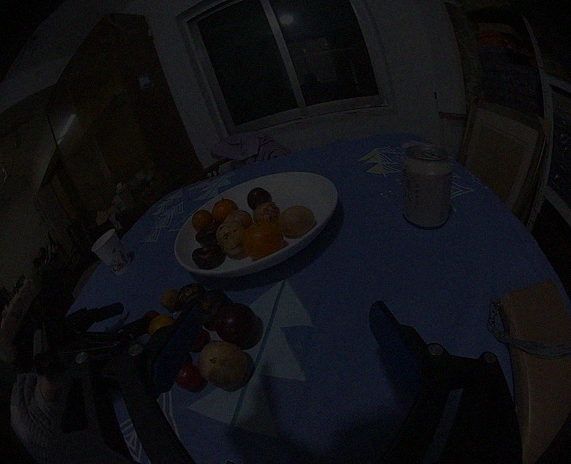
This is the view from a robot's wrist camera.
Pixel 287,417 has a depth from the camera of 12.8 centimetres.
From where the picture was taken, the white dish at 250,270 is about 23.3 centimetres away.
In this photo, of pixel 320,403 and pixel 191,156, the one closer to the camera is pixel 320,403.
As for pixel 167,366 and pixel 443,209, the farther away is pixel 443,209.
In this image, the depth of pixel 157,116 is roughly 101.9 centimetres.
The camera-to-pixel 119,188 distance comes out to 107.8 centimetres.
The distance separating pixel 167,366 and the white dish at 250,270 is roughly 16.7 centimetres.
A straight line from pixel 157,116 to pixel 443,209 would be 147.6 centimetres long.
